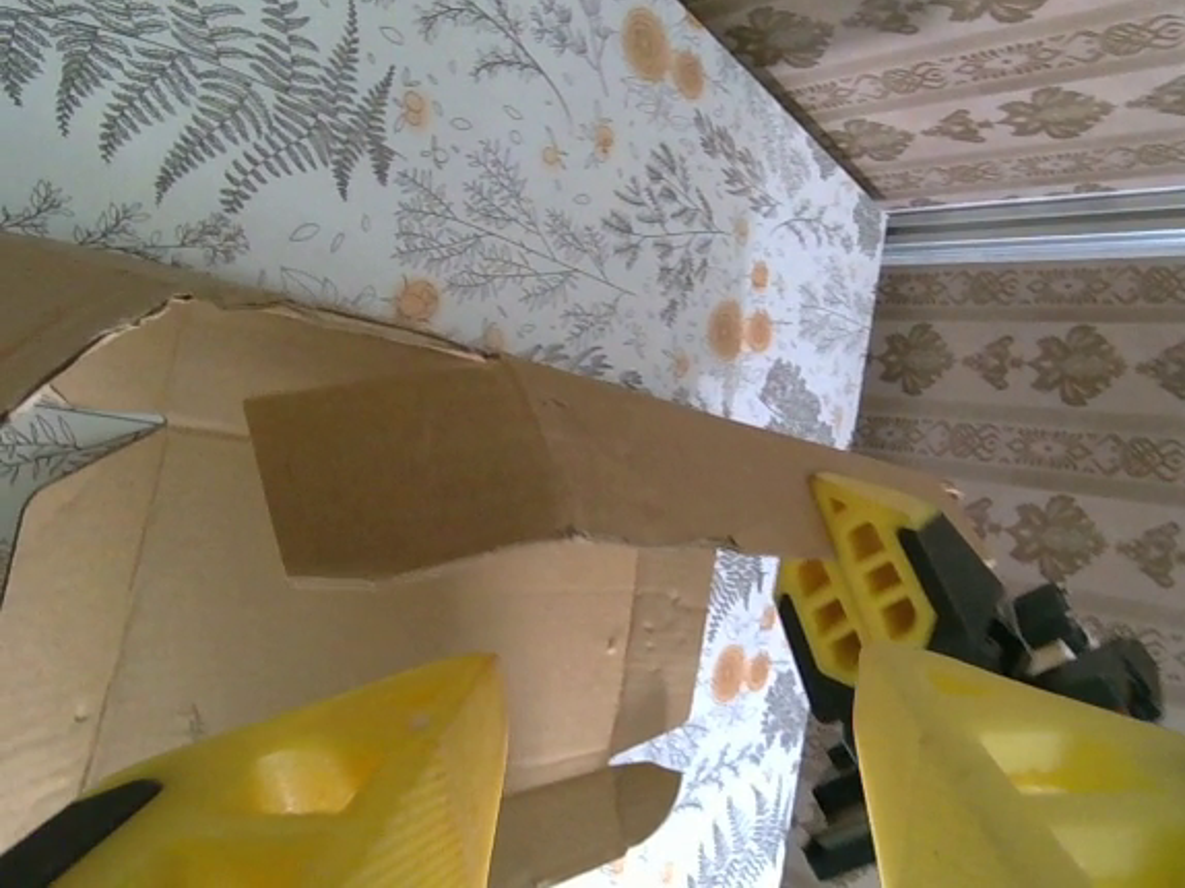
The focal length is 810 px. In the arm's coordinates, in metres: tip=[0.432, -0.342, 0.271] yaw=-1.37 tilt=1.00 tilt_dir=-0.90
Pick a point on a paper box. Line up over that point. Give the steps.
Paper box: pixel (457, 500)
Going straight down, the gripper lands at: (335, 585)
Error right in the image ≈ 0.019 m
Error up in the image ≈ 0.012 m
Image right, in the arm's axes = (cos(yaw), sin(yaw)) = (cos(-1.37), sin(-1.37)) = (0.199, -0.980)
Image up, in the arm's axes = (-sin(yaw), cos(yaw)) = (0.980, 0.199)
Move = error right × image right + error up × image up = 0.019 × (0.199, -0.980) + 0.012 × (0.980, 0.199) = (0.016, -0.016) m
Goal = tip + move = (0.432, -0.342) + (0.016, -0.016) = (0.448, -0.358) m
Distance to move = √(0.016² + (-0.016)²) = 0.023 m
Lined up before the move (within 0.02 m)? 0.023 ≥ 0.02, so no
